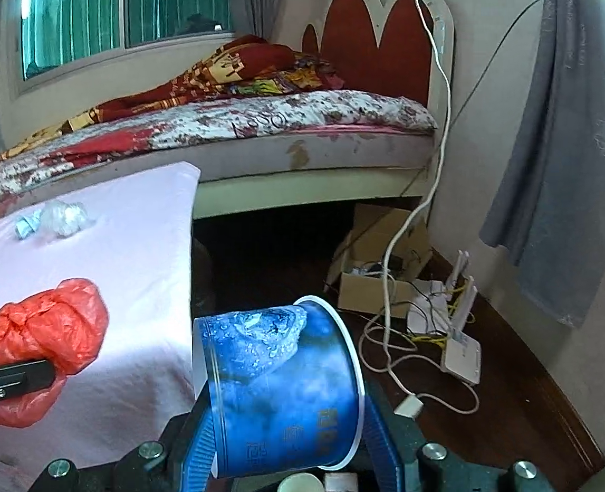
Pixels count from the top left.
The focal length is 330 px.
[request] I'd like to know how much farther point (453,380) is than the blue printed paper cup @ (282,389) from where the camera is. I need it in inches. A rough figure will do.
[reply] That's about 23 inches.
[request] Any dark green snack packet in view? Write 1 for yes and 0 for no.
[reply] 0
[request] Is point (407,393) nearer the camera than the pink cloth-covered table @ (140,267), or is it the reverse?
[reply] The pink cloth-covered table @ (140,267) is closest.
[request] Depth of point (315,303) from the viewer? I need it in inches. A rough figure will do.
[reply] 5 inches.
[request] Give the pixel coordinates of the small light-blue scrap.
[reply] (26,225)
